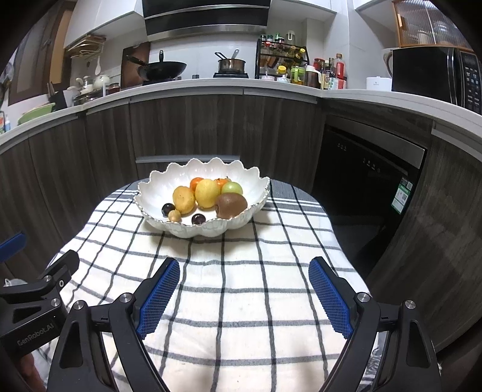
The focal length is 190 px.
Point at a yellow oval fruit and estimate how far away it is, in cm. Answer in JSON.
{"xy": [183, 200], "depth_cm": 36.7}
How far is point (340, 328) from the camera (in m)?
0.061
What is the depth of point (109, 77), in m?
0.962
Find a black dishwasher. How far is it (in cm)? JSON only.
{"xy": [367, 178], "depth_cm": 48.1}
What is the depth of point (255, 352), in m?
0.164
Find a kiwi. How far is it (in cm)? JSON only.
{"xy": [231, 206], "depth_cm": 34.2}
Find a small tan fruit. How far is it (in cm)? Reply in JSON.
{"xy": [175, 216], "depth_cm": 33.7}
